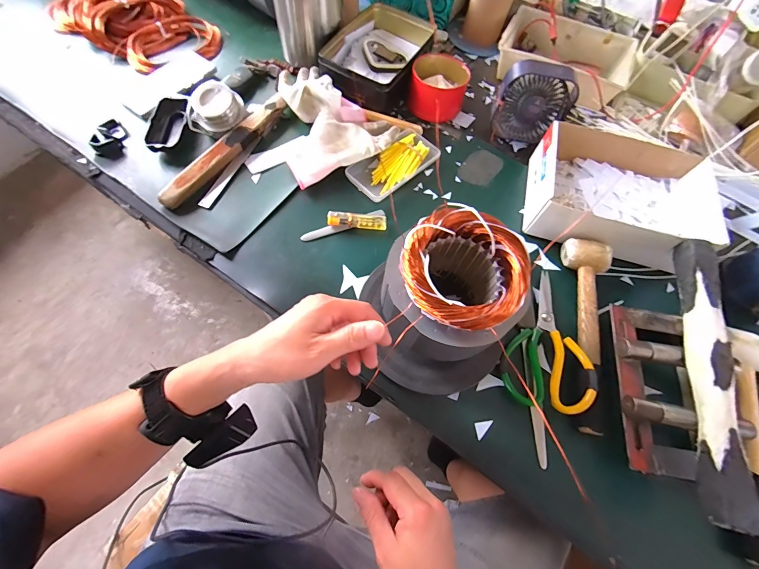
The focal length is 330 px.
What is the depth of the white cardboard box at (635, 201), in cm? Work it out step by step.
Edges: (527, 171), (726, 225)
True span ≈ 31.9 cm
Span in the image = √((726 − 527)² + (225 − 171)²) = 206 px
Distance = focal length × true span ÷ span in the image = 330 × 31.9 ÷ 206 = 51.1 cm
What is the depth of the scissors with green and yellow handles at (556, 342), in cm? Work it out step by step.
Edges: (549, 278), (530, 406)
True span ≈ 16.7 cm
Span in the image = √((549 − 530)² + (406 − 278)²) = 129 px
Distance = focal length × true span ÷ span in the image = 330 × 16.7 ÷ 129 = 42.7 cm
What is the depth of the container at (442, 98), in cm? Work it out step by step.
Edges: (438, 53), (438, 123)
True span ≈ 12.9 cm
Span in the image = 123 − 53 = 70 px
Distance = focal length × true span ÷ span in the image = 330 × 12.9 ÷ 70 = 60.8 cm
